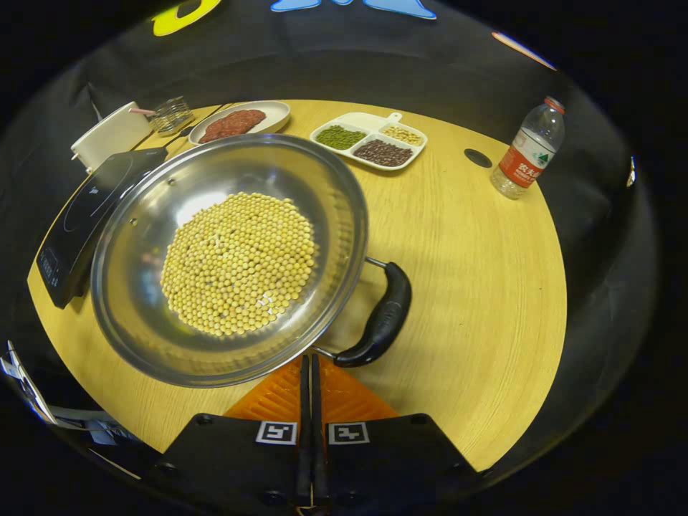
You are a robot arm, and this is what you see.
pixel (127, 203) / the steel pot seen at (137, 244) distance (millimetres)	57
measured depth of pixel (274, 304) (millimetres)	177
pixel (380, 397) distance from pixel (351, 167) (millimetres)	302
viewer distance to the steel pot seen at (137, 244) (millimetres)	175
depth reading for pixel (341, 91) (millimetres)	394
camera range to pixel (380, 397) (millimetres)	157
